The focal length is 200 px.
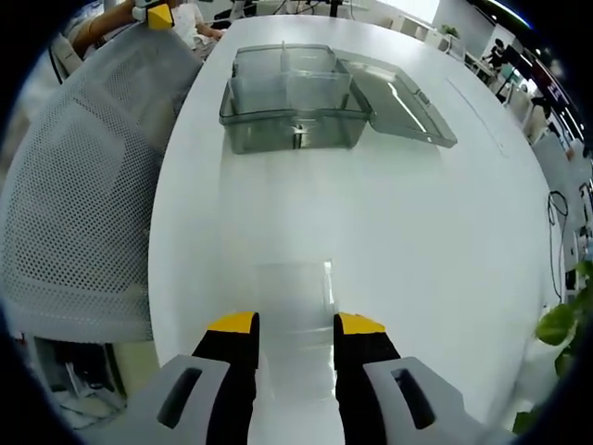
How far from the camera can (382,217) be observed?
0.485 feet

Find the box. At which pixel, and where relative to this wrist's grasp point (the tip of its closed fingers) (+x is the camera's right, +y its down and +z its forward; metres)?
(295, 95), offset (-0.006, -0.185, 0.030)

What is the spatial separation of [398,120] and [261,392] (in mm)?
260

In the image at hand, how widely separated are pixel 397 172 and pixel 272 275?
0.143 meters

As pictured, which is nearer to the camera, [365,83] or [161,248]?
[161,248]

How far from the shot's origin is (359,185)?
15.6 cm

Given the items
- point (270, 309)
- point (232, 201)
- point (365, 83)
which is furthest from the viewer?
point (365, 83)

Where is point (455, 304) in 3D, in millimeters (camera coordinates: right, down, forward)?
(144, 71, 125)

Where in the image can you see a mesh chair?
(84,177)

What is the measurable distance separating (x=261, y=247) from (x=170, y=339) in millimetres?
106

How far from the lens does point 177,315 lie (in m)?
0.117

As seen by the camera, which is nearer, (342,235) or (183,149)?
(342,235)

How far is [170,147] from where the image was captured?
6.51 inches

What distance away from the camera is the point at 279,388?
10.4 centimetres

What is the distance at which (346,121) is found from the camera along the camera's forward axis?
0.426 feet

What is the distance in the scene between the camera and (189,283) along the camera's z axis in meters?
0.126

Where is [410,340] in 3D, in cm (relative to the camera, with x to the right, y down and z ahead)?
(8.9, 9.0, 11.6)

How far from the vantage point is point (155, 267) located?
127 mm

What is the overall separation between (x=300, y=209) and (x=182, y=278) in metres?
0.105
